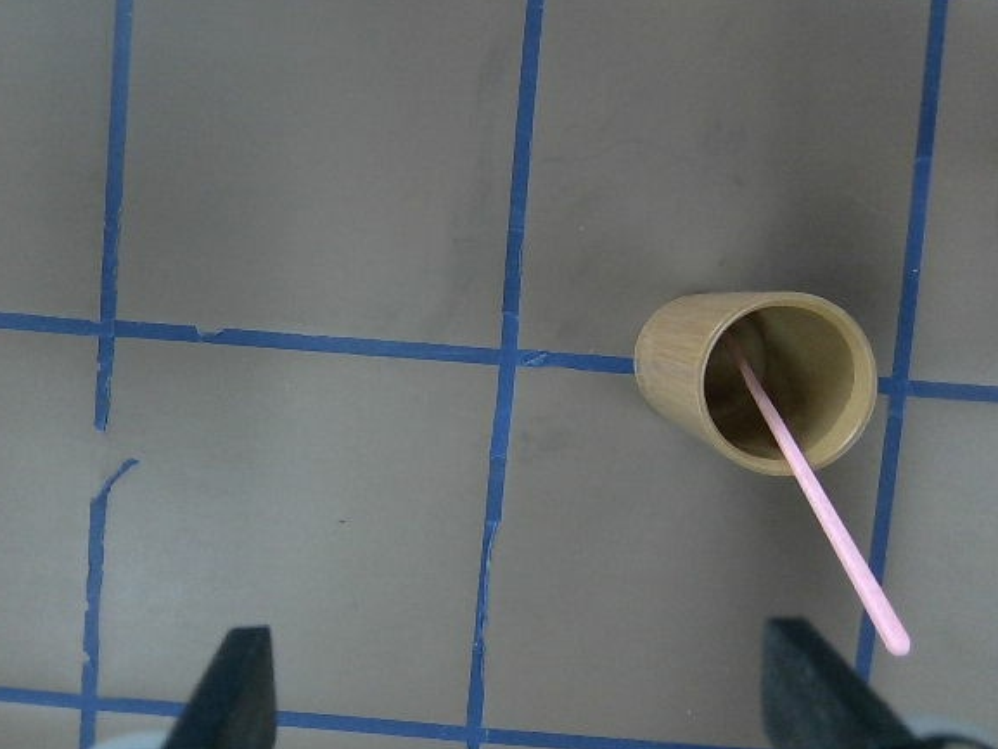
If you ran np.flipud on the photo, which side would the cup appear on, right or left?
right

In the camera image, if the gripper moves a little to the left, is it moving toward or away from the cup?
away from

